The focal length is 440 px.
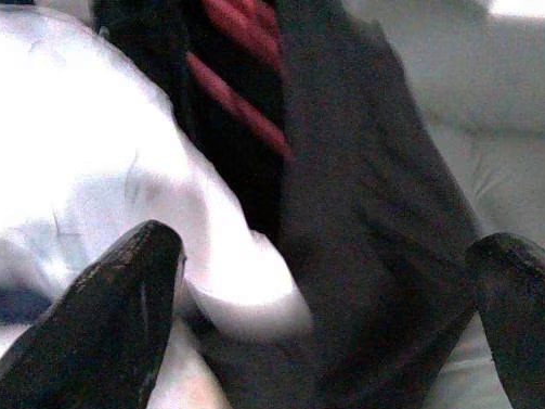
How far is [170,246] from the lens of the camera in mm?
92

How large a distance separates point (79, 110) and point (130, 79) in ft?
0.068

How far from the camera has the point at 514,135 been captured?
83.5 centimetres

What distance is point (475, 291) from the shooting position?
0.100 meters

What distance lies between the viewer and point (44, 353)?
0.199 feet

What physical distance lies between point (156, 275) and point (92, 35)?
0.112 meters

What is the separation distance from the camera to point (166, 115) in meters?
0.153

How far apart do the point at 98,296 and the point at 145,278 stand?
1.1 centimetres

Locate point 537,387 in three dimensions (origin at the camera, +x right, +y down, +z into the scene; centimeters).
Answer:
(4.7, 3.2, 7.4)

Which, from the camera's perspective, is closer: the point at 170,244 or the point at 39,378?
the point at 39,378

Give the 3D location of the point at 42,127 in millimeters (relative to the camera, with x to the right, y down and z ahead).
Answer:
(-73, -25, 144)

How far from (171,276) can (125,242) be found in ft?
0.040

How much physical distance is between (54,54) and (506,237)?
144 mm

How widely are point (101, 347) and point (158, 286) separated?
0.071 ft

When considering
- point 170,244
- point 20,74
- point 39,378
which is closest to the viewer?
point 39,378

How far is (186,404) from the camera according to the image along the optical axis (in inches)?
30.20

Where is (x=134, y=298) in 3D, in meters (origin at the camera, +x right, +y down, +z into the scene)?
(-0.023, 0.016, 0.074)

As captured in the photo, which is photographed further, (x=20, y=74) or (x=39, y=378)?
(x=20, y=74)

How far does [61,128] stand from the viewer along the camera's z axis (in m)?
0.145

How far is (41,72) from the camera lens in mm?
144

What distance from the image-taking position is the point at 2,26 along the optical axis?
0.469ft

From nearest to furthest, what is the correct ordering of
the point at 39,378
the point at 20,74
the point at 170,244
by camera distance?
1. the point at 39,378
2. the point at 170,244
3. the point at 20,74
